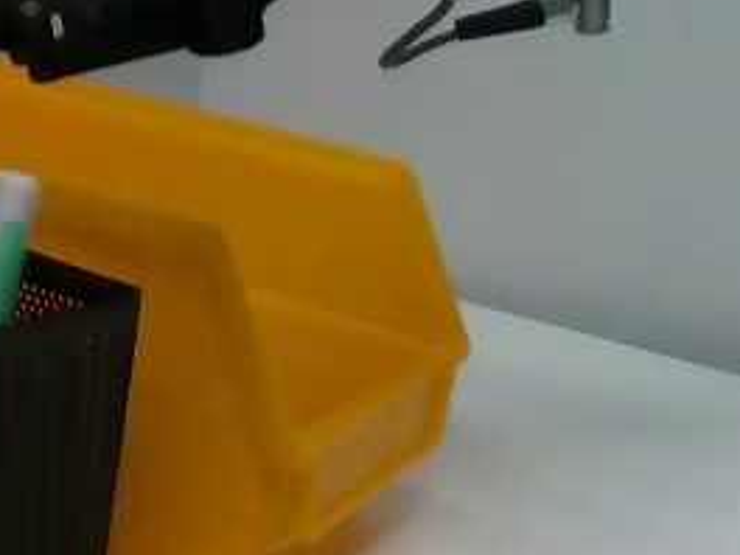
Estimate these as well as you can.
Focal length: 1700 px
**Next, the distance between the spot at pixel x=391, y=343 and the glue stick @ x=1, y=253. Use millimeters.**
199 mm

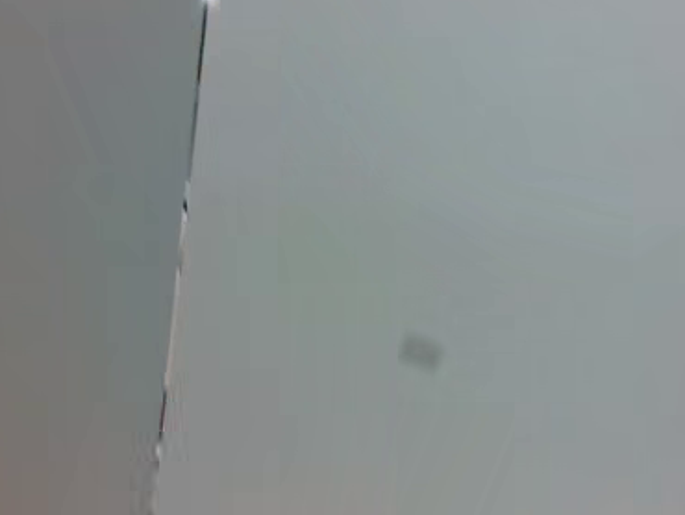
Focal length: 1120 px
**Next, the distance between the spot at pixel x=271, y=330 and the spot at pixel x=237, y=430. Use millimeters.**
83 mm

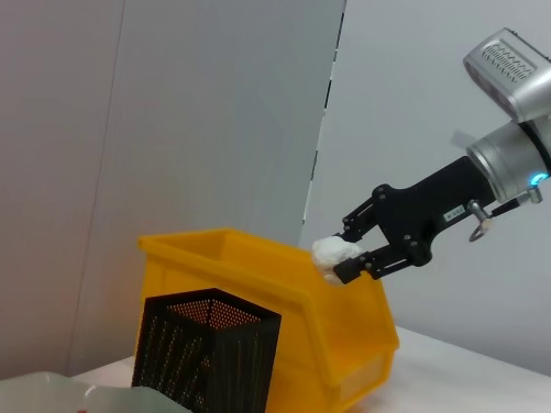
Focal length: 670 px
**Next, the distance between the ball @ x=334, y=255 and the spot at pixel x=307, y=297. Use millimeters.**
74 mm

